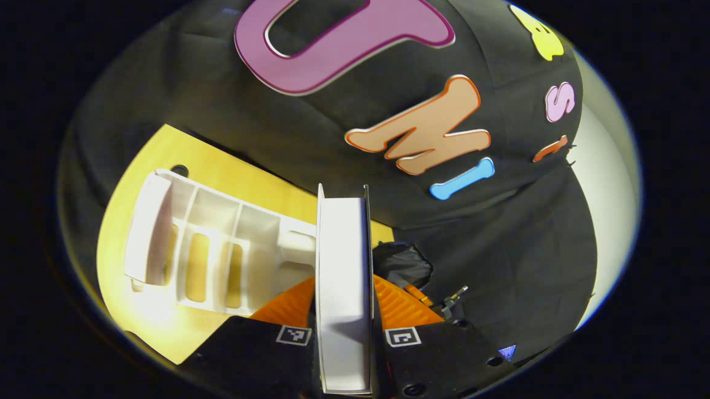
- Which lies at the greater depth: the spot at 401,179 or the spot at 265,220?
- The spot at 401,179
- Which is nearer to the camera, would you say: the spot at 284,98 or the spot at 449,136?
- The spot at 284,98
- So how far away from us is the spot at 293,224 in this picture?
- Around 364 millimetres
- Now find how far the spot at 412,107 is from the spot at 449,136.
- Around 147 millimetres
- Depth reading at the spot at 438,192?
- Around 700 millimetres
- How far apart are the spot at 401,179 and the spot at 438,192 in real space, point to point?
- Around 209 millimetres
- Determine whether the spot at 412,107 is positioned at a distance of less than 200 millimetres from the camera.
- No
